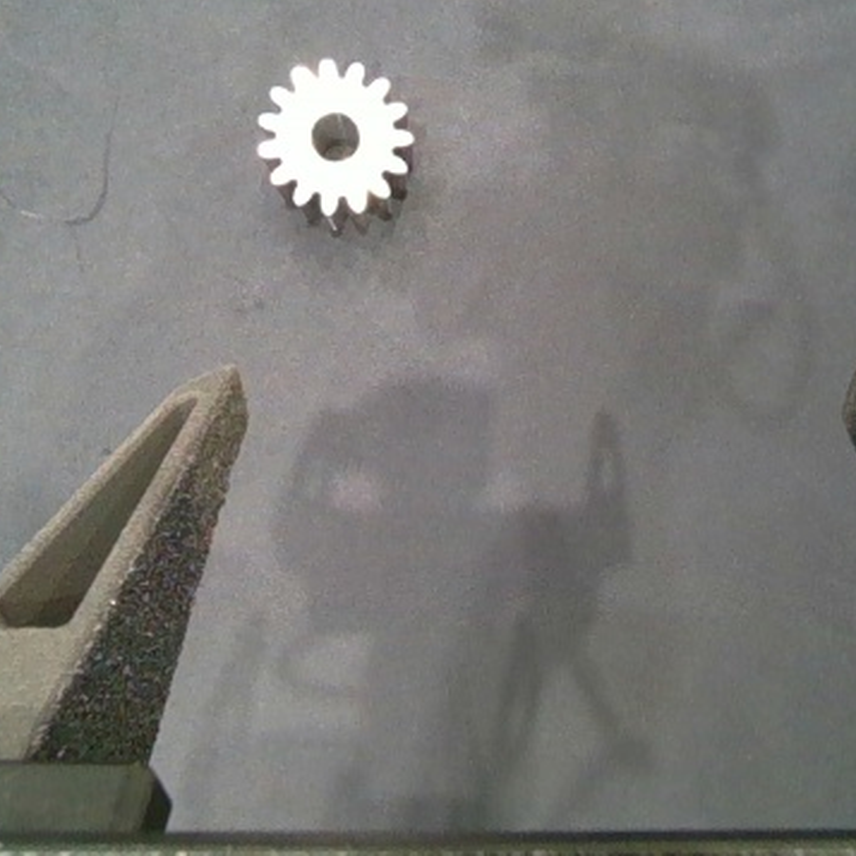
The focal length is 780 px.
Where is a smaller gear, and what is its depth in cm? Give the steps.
Location: (336, 145)
Endpoints: (272, 98), (401, 181)
Size in the image = sqrt((401 - 272)^2 + (181 - 98)^2) = 153 px
Physical size: about 4.8 cm
Distance = focal length * physical size / size in the image = 780 * 4.8 / 153 = 24.5 cm
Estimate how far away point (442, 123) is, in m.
0.284
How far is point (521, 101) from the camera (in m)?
0.285
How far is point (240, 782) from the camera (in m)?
0.289
